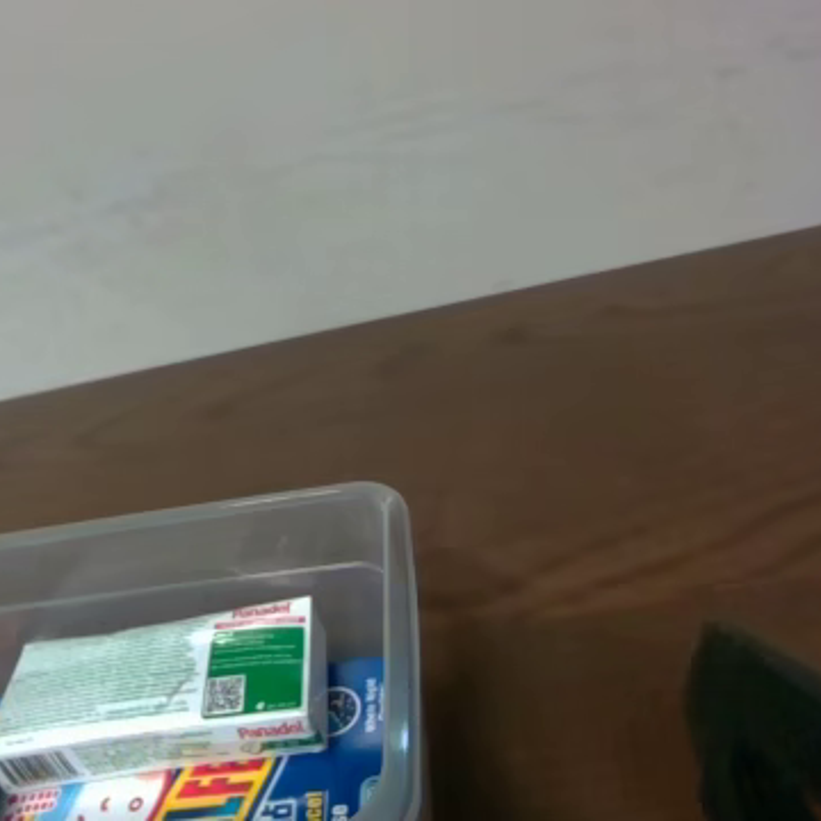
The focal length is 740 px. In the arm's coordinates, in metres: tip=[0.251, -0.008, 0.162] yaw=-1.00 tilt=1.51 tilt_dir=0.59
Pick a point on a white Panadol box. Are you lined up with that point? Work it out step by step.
White Panadol box: pixel (192, 692)
Spot straight below the gripper: below the image
Gap right in the image ≈ -0.079 m
Gap up in the image ≈ 0.107 m
Image right, in the arm's axes = (cos(yaw), sin(yaw)) = (cos(-1.00), sin(-1.00)) = (0.540, -0.841)
Image up, in the arm's axes = (-sin(yaw), cos(yaw)) = (0.841, 0.540)
Move = gap right × image right + gap up × image up = -0.079 × (0.540, -0.841) + 0.107 × (0.841, 0.540) = (0.047, 0.124) m
Target = tip + move = (0.251, -0.008) + (0.047, 0.124) = (0.298, 0.116) m
Distance to move = √(0.047² + 0.124²) = 0.133 m
Lined up (within 0.02 m)? 0.133 ≥ 0.02, so no
